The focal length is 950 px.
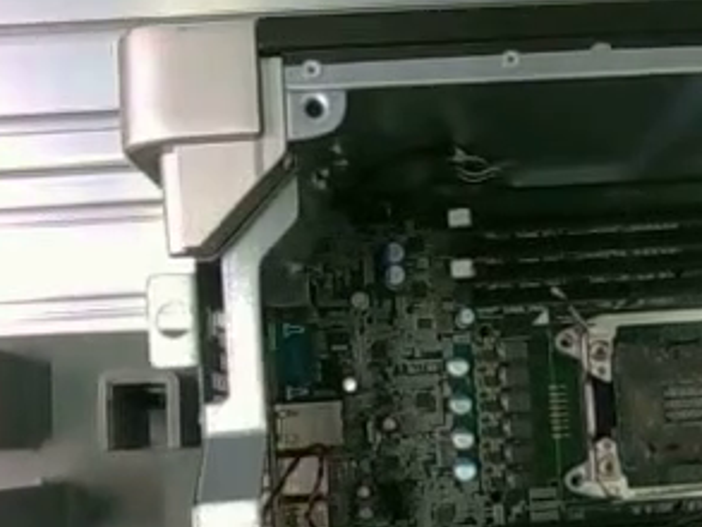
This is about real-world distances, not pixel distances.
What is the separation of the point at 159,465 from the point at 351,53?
21.5 centimetres

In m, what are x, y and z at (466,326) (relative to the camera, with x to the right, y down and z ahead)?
(0.047, 0.026, 0.380)

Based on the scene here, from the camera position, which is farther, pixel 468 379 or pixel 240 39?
pixel 468 379

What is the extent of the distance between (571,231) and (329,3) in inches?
5.73

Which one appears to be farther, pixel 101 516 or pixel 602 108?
pixel 101 516

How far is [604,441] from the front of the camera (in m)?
0.367

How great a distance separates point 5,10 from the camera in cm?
43.8

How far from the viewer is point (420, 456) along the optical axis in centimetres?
37.4

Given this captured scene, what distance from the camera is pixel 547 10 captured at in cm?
24.3

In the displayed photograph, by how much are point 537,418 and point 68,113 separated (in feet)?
0.776

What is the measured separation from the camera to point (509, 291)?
1.247ft

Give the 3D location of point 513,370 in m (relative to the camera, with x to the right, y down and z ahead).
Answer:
(0.065, 0.042, 0.372)

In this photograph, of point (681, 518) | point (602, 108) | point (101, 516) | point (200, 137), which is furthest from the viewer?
point (101, 516)

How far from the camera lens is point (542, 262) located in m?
0.381

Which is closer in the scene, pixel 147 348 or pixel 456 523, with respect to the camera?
pixel 456 523

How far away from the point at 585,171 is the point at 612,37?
0.450ft

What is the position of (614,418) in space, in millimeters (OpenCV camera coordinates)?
(106, 62, 369)

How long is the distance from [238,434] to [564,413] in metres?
0.171

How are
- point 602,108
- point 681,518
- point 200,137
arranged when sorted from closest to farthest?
1. point 200,137
2. point 602,108
3. point 681,518

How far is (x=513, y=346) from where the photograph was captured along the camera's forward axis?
1.226 feet

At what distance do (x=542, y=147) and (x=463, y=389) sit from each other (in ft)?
0.338

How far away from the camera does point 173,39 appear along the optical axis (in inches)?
9.76

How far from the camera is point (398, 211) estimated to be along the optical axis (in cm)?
39.2
